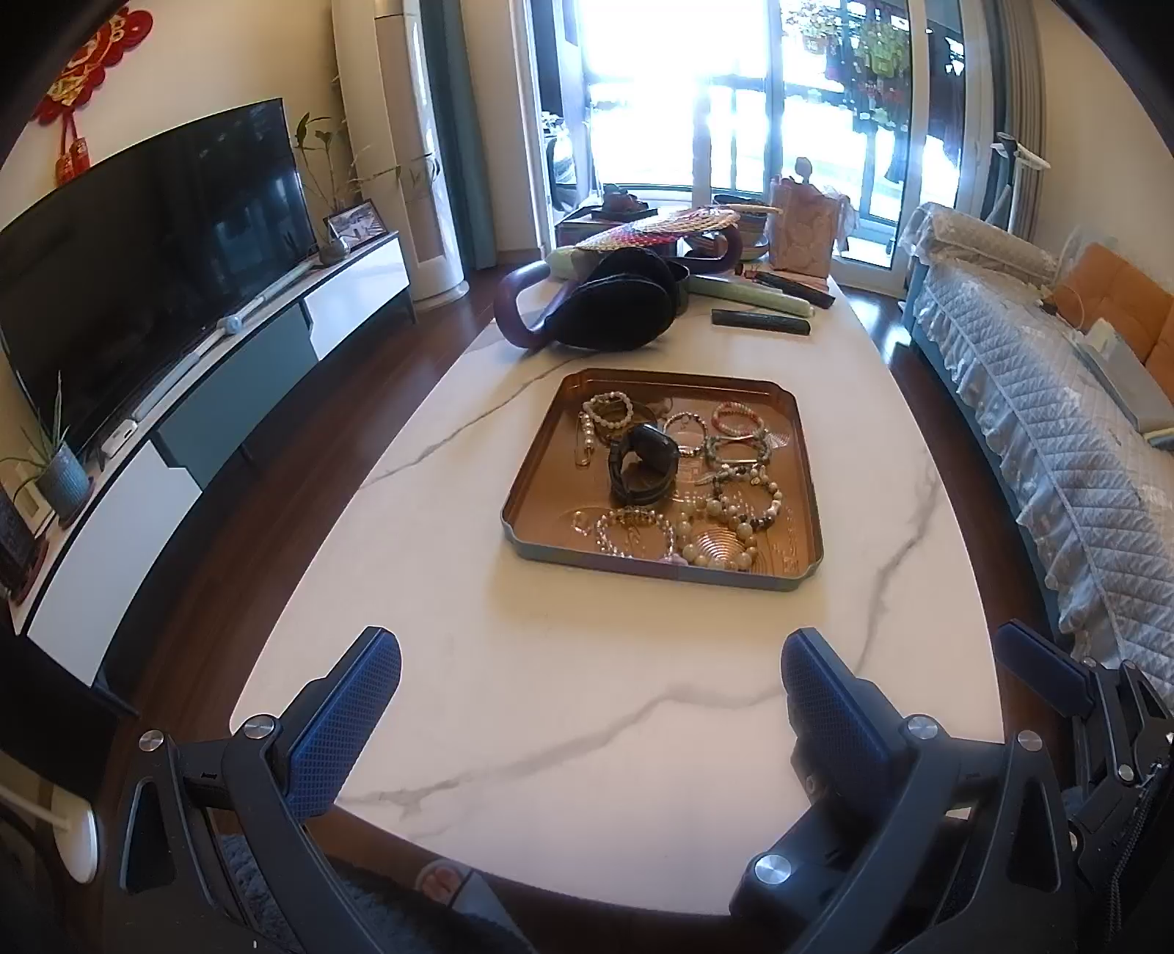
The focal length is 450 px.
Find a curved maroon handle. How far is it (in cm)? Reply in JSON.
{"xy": [703, 266], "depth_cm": 66.5}
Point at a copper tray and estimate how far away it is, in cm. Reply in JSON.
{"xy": [556, 501], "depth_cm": 38.6}
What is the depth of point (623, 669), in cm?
28.1
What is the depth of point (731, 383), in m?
0.472
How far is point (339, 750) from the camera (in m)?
0.073
